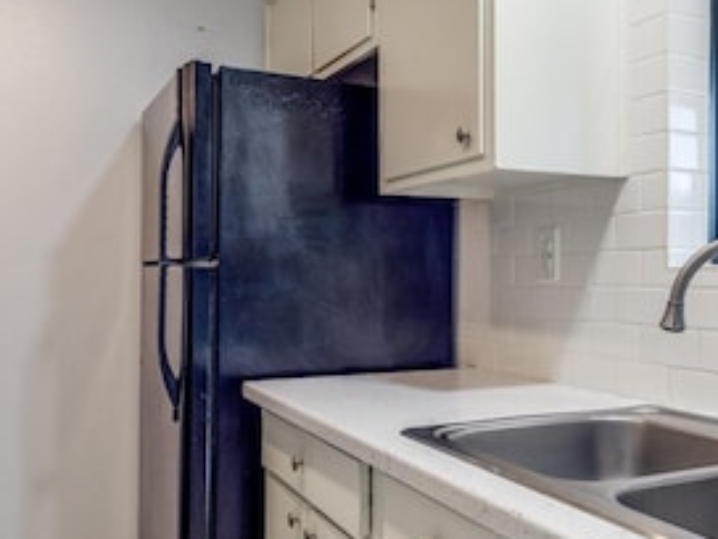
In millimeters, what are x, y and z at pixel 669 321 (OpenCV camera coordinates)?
(513, 83, 1284)

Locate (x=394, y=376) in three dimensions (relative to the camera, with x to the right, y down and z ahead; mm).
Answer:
(98, 278, 2077)

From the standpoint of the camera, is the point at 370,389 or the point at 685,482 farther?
the point at 370,389

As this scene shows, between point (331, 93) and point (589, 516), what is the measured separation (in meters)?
1.43

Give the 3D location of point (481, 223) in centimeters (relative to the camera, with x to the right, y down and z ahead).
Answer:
(35, -13, 223)

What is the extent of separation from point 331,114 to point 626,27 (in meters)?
0.78

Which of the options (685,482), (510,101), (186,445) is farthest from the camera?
(186,445)

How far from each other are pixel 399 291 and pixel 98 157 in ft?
3.72

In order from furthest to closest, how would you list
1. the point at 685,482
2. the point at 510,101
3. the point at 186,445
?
1. the point at 186,445
2. the point at 510,101
3. the point at 685,482

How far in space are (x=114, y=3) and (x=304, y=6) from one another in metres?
0.65

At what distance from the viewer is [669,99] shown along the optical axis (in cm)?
160

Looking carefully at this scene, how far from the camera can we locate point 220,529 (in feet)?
6.41

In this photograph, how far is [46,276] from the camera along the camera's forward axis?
256 centimetres

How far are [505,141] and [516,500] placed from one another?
806 millimetres

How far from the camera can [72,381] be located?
260cm

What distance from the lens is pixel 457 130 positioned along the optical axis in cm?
166

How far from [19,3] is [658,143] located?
201 cm

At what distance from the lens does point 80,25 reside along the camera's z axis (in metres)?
2.59

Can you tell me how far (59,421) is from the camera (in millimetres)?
2586

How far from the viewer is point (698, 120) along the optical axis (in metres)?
1.63

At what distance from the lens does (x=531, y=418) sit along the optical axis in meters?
1.49
